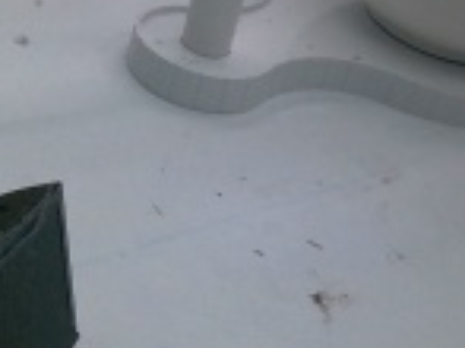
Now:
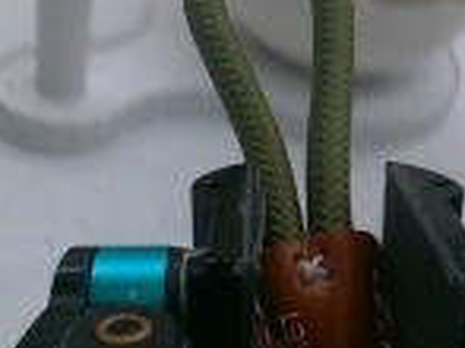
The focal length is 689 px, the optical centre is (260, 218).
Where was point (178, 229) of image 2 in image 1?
[336, 190]
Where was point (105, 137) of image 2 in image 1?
[251, 99]
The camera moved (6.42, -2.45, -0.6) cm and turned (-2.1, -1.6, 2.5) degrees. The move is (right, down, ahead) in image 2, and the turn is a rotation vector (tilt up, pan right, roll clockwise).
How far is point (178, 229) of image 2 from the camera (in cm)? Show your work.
Match in image 1: (336, 190)
Lens distortion: small
With the camera's turn undone = (336, 190) rotated by (2.1, 1.6, -2.5) degrees = (354, 161)
Shift in x = 354 - 178 = 176 px
Pixels from centre = 354 - 260 = 94 px
Depth = (focal length * move right - pixels from centre * move ahead) / shift = (689 * 6.42 - 94 * (-0.6)) / 176 = (4423.38 - (-56.4)) / 176 = 4479.78 / 176 = 25.5 cm
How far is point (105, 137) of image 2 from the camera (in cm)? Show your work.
Match in image 1: (251, 99)
Lens distortion: small
With the camera's turn undone = (251, 99) rotated by (2.1, 1.6, -2.5) degrees = (264, 73)
Shift in x = 264 - 105 = 159 px
Pixels from centre = 264 - 260 = 4 px
Depth = (focal length * move right - pixels from centre * move ahead) / shift = (689 * 6.42 - 4 * (-0.6)) / 159 = (4423.38 - (-2.4)) / 159 = 4425.78 / 159 = 27.8 cm
